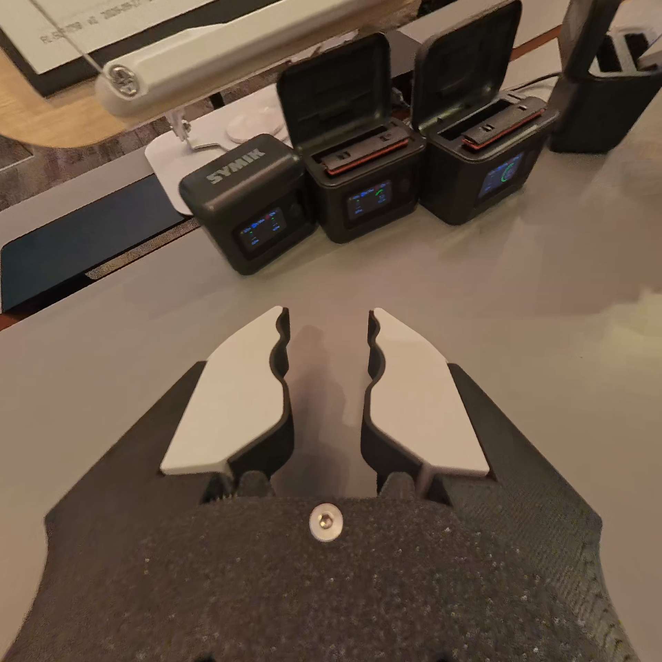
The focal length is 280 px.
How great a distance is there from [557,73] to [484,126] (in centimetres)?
20.5

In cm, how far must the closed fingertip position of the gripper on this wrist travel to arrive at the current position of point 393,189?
10.8

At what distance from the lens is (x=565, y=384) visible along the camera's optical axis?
0.478 ft

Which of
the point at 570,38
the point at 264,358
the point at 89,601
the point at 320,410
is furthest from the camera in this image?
the point at 570,38

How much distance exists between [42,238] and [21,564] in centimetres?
26.8

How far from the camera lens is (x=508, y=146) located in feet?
0.54

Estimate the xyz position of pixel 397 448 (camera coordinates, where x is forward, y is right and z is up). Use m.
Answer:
(0.066, 0.016, -0.028)

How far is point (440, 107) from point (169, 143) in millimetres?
284

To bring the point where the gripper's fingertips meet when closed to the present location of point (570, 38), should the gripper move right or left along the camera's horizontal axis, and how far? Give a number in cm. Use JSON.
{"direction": "right", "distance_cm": 16.2}

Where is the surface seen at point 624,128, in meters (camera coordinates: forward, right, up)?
(0.199, 0.210, 0.145)

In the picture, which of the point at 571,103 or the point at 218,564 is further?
the point at 571,103

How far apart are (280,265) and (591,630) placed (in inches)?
8.20

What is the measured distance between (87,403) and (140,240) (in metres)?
0.14

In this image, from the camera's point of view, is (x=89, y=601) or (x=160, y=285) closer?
(x=89, y=601)

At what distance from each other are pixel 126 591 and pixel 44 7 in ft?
0.73

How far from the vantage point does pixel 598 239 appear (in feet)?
0.60

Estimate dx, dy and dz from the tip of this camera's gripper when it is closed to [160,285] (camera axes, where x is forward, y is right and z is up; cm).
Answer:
(7.3, -13.2, 2.6)

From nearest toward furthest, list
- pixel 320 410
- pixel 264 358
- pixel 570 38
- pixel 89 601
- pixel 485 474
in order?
pixel 89 601 → pixel 485 474 → pixel 264 358 → pixel 320 410 → pixel 570 38

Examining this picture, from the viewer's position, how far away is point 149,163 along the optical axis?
30.1 centimetres

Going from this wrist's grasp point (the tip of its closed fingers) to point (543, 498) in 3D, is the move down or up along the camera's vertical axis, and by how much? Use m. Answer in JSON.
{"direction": "down", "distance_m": 0.044}

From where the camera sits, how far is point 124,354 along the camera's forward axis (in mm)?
191

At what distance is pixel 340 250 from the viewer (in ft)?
0.69

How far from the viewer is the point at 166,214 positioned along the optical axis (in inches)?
10.07

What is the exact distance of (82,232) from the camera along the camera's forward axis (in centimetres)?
26.0

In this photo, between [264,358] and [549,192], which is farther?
[549,192]

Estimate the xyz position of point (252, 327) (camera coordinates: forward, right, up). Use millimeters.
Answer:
(109, -31, 1)

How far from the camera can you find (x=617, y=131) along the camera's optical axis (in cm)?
20.0
